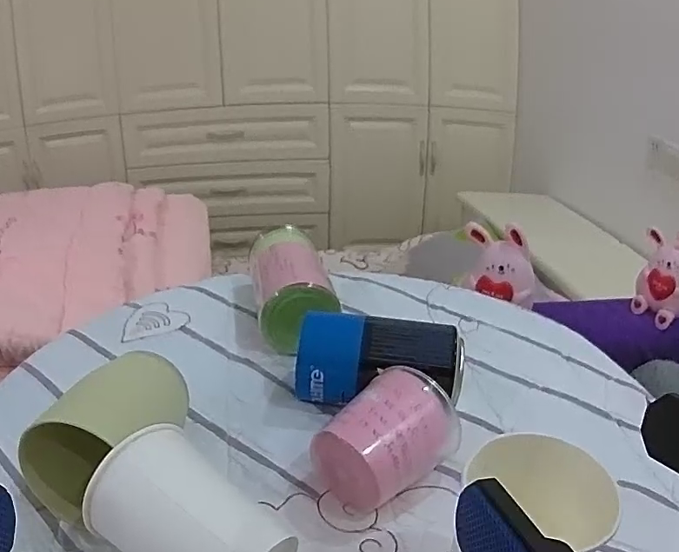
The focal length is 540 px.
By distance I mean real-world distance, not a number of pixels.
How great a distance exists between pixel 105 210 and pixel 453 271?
35.09 inches

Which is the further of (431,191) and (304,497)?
(431,191)

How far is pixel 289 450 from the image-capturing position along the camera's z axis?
1.074 ft

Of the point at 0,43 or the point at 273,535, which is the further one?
the point at 0,43

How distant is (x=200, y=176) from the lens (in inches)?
78.64

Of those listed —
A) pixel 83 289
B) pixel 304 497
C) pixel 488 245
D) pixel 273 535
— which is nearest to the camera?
pixel 273 535

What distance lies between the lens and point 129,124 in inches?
73.37

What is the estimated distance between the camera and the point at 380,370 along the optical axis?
1.117 feet

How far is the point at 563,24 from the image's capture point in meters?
1.649

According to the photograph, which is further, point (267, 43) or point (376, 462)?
point (267, 43)

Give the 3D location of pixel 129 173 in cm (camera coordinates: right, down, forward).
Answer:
(-79.7, -41.3, 194.2)

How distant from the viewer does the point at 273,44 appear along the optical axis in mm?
1839

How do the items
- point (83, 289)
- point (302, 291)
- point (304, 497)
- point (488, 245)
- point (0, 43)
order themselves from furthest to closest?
point (0, 43), point (83, 289), point (488, 245), point (302, 291), point (304, 497)

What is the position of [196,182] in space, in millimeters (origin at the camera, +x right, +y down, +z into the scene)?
(-545, -367, 2005)

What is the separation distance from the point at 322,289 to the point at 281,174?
5.589 ft

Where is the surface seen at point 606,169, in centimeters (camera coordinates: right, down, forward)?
(87.1, -35.3, 155.3)

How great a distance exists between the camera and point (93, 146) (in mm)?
1867

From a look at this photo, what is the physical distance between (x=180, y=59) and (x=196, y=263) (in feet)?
3.280

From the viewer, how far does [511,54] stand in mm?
1984

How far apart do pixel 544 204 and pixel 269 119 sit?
105.0cm

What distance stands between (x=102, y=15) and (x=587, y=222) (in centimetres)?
183.1

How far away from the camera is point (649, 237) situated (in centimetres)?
84.9

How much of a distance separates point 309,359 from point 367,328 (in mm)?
44
